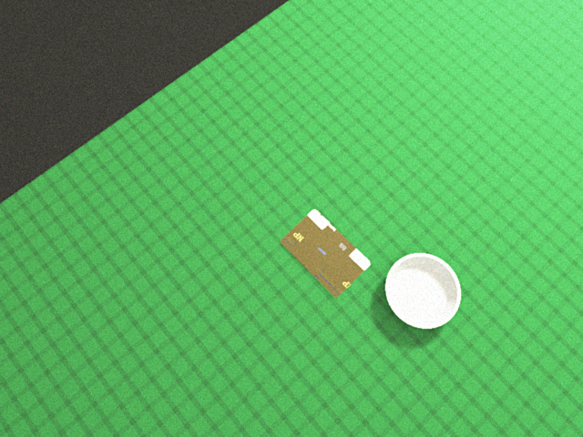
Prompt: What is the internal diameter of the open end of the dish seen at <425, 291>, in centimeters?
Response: 7.0

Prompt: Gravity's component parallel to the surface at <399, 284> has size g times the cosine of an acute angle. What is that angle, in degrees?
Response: 90

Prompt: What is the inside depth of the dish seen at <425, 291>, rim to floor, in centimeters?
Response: 1.2

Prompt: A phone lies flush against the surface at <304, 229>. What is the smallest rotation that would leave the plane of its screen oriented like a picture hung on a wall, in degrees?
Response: 90

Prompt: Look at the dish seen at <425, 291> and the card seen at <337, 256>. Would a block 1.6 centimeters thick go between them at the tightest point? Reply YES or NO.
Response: YES

